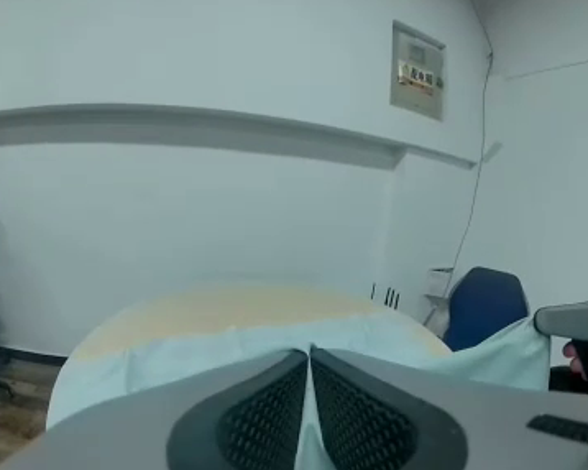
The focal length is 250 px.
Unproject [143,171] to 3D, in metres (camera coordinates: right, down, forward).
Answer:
(-0.738, -0.310, 1.093)

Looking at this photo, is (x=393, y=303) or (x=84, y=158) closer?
(x=84, y=158)

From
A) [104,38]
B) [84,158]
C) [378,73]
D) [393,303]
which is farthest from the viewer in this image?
[393,303]

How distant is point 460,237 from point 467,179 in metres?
0.420

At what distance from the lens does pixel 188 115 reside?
1.101 m

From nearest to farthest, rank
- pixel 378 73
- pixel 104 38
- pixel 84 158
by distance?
pixel 104 38, pixel 84 158, pixel 378 73

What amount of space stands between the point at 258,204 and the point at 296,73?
0.680m

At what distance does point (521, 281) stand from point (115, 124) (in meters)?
2.446

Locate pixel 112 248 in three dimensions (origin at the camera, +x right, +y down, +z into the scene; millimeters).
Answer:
(-928, 72, 1106)

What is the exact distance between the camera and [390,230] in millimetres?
1529

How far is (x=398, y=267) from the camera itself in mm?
1527

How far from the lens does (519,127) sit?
3.928ft

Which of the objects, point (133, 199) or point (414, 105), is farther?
point (414, 105)

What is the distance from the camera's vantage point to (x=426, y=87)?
1.273m

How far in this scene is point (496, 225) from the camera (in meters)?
1.398

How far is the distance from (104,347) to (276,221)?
97.6 centimetres

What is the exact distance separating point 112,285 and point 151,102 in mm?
933

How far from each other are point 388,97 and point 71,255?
189.0cm

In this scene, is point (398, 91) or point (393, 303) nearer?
point (398, 91)

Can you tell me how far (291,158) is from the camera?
128.8cm

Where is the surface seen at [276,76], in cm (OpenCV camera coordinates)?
(-8.2, -73.3, 102.7)

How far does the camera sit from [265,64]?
3.284 feet

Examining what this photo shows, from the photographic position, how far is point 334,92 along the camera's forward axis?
43.97 inches
